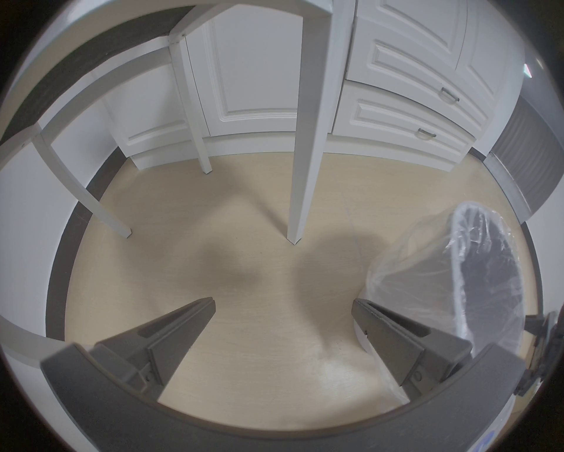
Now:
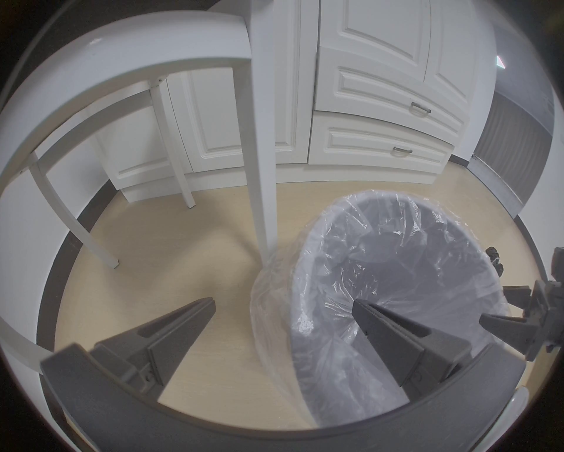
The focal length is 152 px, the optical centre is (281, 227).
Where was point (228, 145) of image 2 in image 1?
[250, 108]
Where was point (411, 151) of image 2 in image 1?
[434, 135]
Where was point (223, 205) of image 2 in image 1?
[242, 171]
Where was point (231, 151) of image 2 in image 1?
[252, 115]
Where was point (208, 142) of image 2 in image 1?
[228, 104]
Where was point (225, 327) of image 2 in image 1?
[247, 295]
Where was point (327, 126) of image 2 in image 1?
[357, 97]
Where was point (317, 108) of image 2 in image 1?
[349, 77]
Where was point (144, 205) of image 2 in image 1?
[156, 171]
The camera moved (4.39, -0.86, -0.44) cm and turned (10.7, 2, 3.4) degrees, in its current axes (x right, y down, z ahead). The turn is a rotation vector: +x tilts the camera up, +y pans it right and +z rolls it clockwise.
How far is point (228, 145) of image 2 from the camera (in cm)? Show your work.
In image 1: (250, 108)
Lens distortion: too large to triangulate
Depth: about 42.9 cm
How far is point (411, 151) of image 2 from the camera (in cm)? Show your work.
In image 1: (434, 135)
Lens distortion: too large to triangulate
Depth: about 47.2 cm
